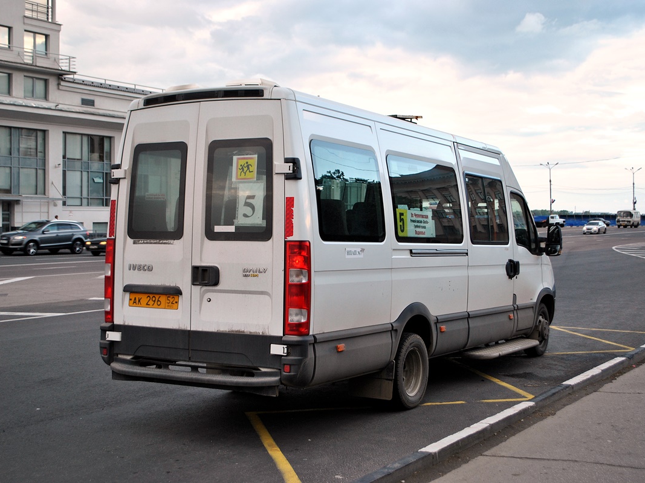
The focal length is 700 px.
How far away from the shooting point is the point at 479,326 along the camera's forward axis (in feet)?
25.0

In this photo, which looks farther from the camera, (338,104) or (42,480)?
(338,104)

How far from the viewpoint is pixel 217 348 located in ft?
17.8

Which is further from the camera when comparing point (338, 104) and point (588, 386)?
point (588, 386)

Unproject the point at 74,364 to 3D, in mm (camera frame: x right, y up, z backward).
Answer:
(-2918, -1456, -8194)

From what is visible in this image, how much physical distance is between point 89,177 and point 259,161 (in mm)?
52664

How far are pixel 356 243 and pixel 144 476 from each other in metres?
2.38

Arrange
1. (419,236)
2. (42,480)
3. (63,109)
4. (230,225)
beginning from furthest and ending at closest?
1. (63,109)
2. (419,236)
3. (230,225)
4. (42,480)

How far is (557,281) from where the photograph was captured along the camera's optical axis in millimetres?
20326

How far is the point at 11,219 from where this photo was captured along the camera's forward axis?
165ft

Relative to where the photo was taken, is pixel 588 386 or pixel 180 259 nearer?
pixel 180 259

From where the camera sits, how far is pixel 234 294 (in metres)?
5.42

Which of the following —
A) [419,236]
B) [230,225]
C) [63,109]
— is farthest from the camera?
[63,109]

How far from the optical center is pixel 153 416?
6182mm

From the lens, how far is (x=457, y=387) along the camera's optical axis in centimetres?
751

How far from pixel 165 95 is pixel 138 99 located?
1.12ft

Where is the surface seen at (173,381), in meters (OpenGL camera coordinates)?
(-1.17, -1.10, -5.50)

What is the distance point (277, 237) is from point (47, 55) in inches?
2186

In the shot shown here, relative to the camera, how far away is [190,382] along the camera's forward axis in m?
5.43

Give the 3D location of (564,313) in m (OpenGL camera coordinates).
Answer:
(4.65, -1.39, -13.58)

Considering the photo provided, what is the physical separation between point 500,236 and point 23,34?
53261mm

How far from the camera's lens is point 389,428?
590 centimetres

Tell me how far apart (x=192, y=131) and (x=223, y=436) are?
248cm
